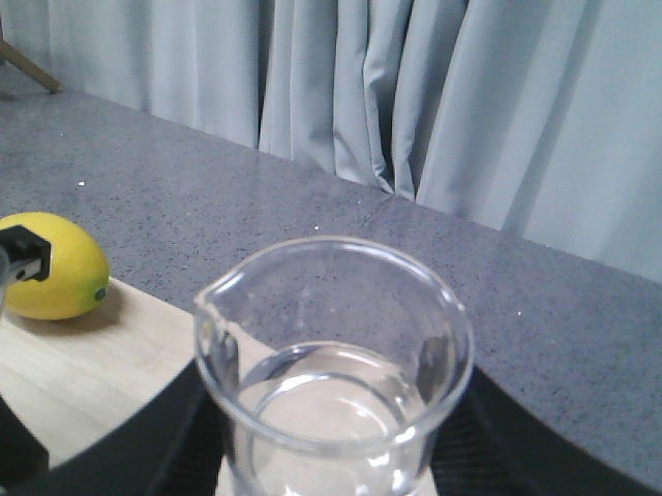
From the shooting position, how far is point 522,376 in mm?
385

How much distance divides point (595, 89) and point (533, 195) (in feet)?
0.422

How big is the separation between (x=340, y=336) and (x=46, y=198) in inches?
19.31

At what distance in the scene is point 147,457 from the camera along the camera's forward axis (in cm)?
7.0

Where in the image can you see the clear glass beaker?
(333, 357)

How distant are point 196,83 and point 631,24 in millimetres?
525

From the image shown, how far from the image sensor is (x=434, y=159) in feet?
1.929

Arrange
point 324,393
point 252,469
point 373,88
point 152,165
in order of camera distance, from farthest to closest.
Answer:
point 152,165, point 373,88, point 324,393, point 252,469

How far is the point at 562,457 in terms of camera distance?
7.1 cm

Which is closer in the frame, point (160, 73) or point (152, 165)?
point (152, 165)

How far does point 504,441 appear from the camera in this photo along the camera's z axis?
75mm

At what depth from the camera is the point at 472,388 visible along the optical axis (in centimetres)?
9.1

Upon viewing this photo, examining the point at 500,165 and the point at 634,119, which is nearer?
the point at 634,119

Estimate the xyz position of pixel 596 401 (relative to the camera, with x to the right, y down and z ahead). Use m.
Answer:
(0.191, 0.120, 0.373)

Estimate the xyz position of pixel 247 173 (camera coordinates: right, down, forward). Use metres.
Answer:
(-0.108, -0.080, 0.631)

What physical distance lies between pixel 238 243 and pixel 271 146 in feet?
0.777

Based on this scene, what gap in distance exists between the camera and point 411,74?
549 millimetres

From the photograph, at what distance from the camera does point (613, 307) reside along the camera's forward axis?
0.484 meters
